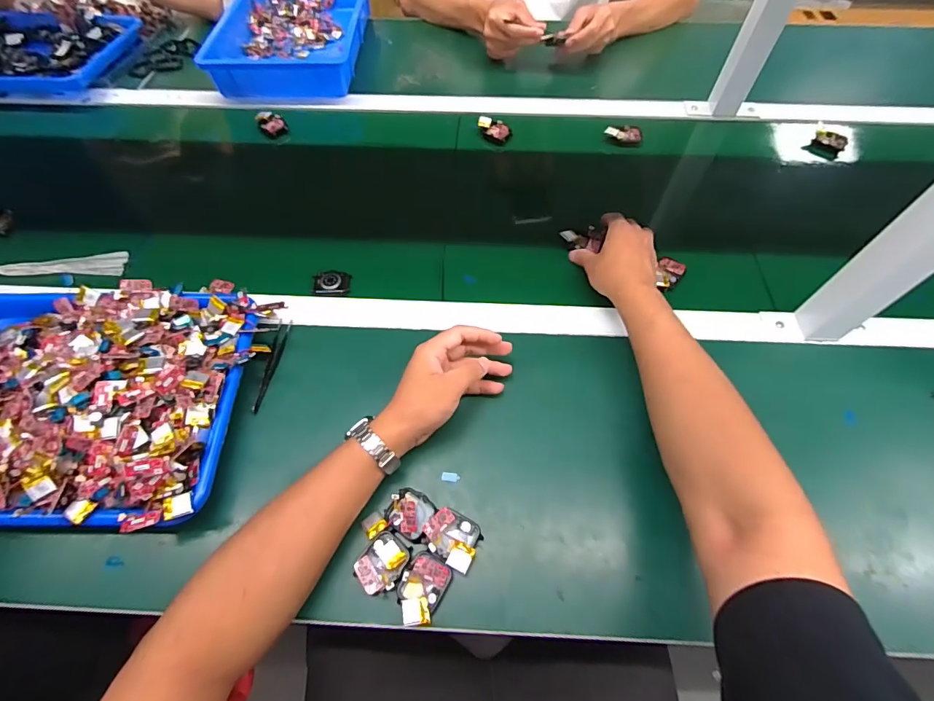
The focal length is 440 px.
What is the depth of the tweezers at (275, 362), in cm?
49.6
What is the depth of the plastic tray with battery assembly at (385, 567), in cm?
39.3
